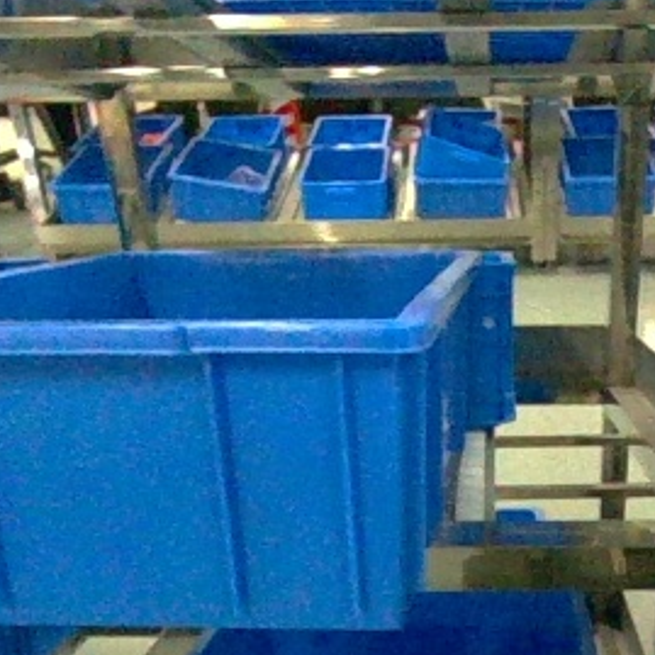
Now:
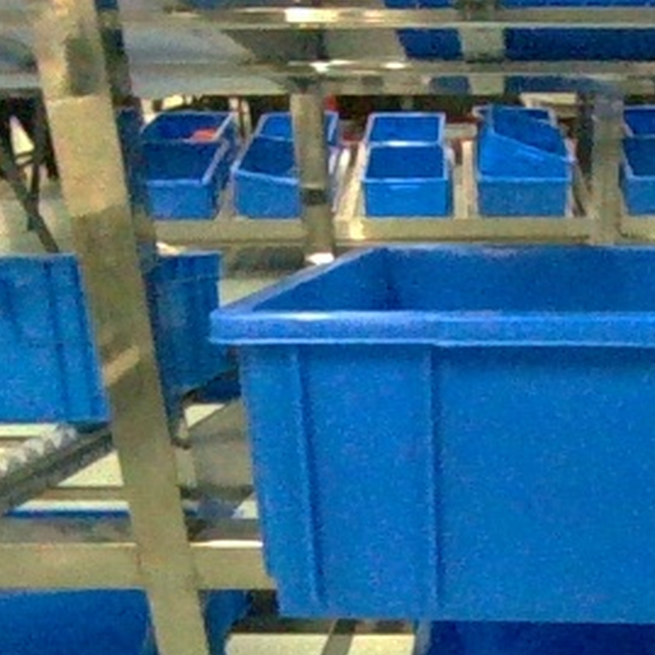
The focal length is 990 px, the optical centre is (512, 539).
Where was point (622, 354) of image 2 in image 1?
[125, 362]
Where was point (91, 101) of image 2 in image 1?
out of view
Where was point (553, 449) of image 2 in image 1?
[83, 455]
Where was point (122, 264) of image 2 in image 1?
out of view
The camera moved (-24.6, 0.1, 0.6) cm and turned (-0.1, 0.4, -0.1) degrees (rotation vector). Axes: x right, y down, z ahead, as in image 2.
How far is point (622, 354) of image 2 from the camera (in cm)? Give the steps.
Same point in image 1: (125, 362)
Lens distortion: small
Without the rotation = (125, 362) rotated by (0.1, -0.4, 0.1) degrees = (117, 359)
Parallax in x = 117 - 622 = -505 px
Pixels from centre = 117 - 512 = -395 px
Depth = (focal length * move right - pixels from centre * move ahead) / parallax = (990 * (-24.6) - (-395) * 0.6) / (-505) = (-24354 - (-237)) / (-505) = -24117 / (-505) = 47.8 cm
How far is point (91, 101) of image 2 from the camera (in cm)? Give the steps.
Same point in image 1: out of view, so can't triangulate
Depth by eye ~ 55.6 cm
